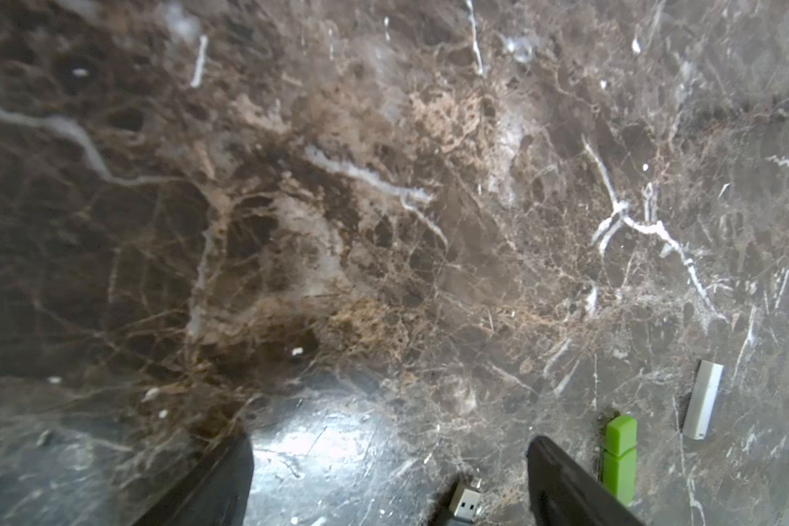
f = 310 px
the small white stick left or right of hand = right
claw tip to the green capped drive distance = 175 millimeters
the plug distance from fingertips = 71 millimeters
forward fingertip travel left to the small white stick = 104 millimeters
